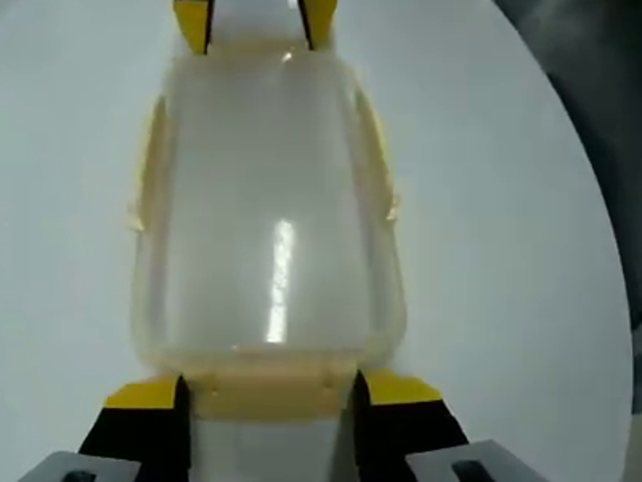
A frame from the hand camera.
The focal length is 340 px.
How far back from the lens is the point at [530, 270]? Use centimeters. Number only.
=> 16.0
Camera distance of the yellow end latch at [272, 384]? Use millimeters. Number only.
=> 115
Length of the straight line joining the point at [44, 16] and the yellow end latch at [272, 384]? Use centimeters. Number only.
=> 40.4
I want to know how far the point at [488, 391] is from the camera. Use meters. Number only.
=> 0.134
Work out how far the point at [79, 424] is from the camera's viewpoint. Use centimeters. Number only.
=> 10.4
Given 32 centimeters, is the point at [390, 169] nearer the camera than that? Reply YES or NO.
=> YES
